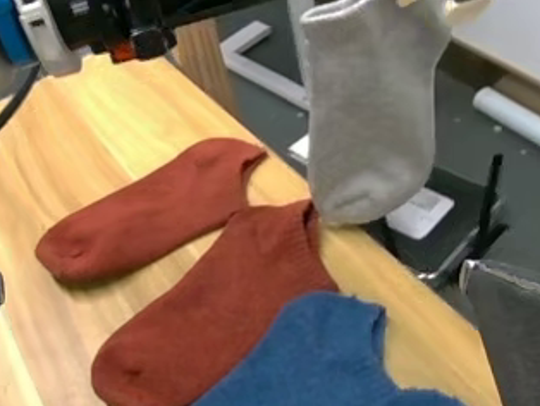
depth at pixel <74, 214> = 51.8 cm
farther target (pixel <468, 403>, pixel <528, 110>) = pixel <528, 110>
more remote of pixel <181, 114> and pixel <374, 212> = pixel <181, 114>
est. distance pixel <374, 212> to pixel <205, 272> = 11.8 cm
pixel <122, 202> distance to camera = 52.0 cm
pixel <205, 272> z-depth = 45.5 cm
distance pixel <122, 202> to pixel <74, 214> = 4.0 cm
